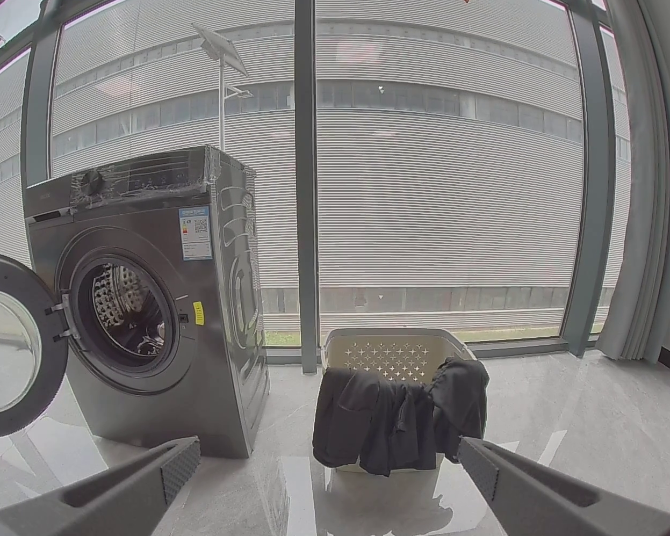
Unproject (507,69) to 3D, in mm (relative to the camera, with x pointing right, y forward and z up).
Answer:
(821, 1066, 968)

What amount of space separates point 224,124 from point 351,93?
55.5cm

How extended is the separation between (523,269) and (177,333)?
152.8 cm

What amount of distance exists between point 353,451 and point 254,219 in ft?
2.412

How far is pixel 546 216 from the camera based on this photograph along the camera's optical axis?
123.9 centimetres

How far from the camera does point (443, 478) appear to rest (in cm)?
62.4

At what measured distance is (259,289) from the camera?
943 millimetres

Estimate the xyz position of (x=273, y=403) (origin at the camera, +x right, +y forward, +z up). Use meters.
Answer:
(-0.234, 0.976, -0.517)

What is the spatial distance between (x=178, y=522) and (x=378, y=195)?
132.4cm

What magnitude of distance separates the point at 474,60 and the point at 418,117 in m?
0.420

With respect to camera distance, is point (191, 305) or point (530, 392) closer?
point (191, 305)

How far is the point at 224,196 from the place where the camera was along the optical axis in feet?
2.014

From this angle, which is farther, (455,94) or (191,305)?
(455,94)

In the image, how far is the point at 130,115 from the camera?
107.1 centimetres

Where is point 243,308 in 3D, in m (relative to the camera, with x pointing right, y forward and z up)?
(-0.255, 0.742, -0.110)

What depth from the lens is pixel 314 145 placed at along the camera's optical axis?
103.0cm

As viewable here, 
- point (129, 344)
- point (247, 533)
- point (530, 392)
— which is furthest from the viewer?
point (530, 392)

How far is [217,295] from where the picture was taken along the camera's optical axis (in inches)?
22.70

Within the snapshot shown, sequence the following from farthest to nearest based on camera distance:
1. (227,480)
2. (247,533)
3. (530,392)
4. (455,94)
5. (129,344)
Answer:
(455,94), (530,392), (129,344), (227,480), (247,533)

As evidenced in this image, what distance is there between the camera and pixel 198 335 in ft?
1.942

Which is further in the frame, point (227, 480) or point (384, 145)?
point (384, 145)

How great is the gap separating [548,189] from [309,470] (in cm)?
161.7

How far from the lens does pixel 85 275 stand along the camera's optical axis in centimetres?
55.5
